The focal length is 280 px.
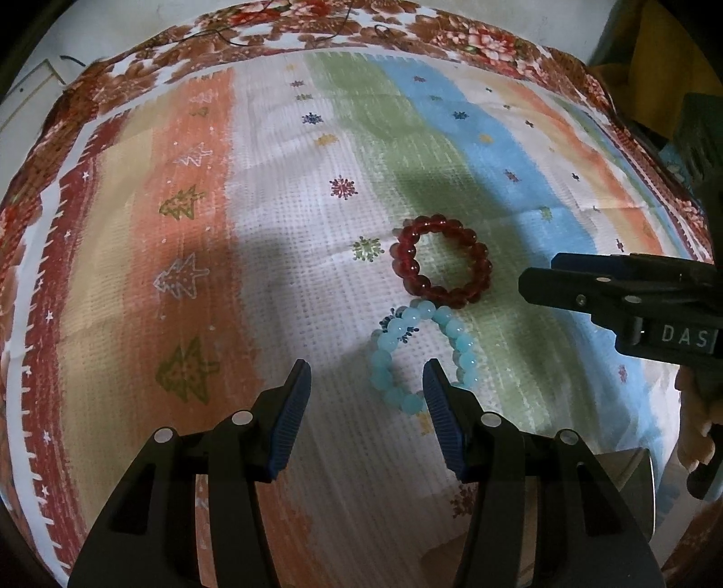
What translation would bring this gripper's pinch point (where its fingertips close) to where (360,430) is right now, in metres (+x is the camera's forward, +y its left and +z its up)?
(0.006, 0.003, -0.036)

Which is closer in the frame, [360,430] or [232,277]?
[360,430]

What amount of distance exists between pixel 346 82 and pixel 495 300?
33.4 cm

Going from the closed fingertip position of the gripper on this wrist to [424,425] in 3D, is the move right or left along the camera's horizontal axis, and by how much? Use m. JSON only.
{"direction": "right", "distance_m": 0.033}

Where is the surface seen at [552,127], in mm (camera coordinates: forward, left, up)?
(354, -347, 318)

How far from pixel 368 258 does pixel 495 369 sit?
4.40 inches

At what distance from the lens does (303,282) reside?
169mm

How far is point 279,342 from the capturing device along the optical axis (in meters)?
0.152

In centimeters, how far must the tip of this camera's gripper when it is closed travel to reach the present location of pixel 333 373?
2.6

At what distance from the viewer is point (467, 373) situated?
0.519 feet

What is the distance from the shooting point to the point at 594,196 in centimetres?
27.9

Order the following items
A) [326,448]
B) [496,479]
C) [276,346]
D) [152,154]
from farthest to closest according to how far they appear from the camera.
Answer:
[152,154], [276,346], [326,448], [496,479]

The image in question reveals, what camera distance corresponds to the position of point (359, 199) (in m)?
0.204

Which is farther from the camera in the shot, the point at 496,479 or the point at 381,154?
the point at 381,154

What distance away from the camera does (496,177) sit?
0.804 ft

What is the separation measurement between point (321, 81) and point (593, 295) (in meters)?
0.384

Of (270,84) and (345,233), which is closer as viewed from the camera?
(345,233)

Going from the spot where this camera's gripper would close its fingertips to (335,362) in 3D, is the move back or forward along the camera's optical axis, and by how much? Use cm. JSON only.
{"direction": "forward", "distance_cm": 2.1}

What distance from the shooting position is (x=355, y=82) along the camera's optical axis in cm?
29.2

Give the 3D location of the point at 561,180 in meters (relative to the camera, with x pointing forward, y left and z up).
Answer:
(0.270, -0.253, 0.154)

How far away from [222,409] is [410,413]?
10.5 cm

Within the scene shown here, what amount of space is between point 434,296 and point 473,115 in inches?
11.72

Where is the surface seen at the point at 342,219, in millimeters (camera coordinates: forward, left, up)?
(194, 17, 57)

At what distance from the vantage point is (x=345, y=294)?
0.556 ft

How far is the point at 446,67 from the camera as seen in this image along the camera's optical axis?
38.3 cm

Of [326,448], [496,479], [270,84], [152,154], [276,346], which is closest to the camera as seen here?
[496,479]

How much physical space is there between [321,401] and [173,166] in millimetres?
248
